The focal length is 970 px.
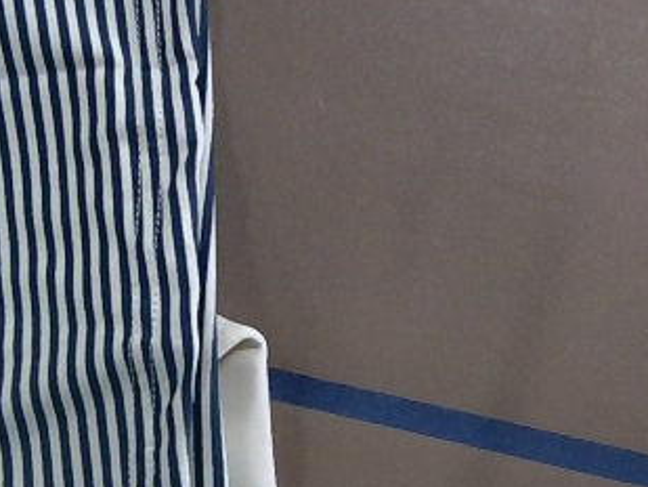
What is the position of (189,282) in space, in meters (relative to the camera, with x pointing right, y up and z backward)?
(-0.039, -0.011, -0.281)

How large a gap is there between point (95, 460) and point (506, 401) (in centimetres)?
12.6

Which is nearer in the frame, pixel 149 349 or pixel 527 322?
pixel 149 349

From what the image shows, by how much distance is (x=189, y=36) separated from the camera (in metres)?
0.300

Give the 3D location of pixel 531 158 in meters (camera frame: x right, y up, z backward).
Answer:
(0.064, 0.026, -0.309)

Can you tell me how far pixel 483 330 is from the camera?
30.2 cm

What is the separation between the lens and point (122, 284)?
0.933ft

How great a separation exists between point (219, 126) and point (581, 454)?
0.495ft

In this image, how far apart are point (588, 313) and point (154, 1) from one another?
0.542 feet

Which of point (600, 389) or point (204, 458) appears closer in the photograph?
point (204, 458)

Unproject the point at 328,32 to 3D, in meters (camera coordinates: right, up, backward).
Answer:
(0.001, 0.067, -0.311)

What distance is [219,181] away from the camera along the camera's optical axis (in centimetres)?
30.4

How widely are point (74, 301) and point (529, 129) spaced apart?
15.0cm

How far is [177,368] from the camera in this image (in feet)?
0.913

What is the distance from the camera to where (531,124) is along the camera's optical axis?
310 millimetres

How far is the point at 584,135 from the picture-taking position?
0.310 m

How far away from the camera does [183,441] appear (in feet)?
0.910

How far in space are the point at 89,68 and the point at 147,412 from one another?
107mm

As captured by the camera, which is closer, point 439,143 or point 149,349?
point 149,349

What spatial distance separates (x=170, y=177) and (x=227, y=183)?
0.067 ft

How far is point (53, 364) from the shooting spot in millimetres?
283
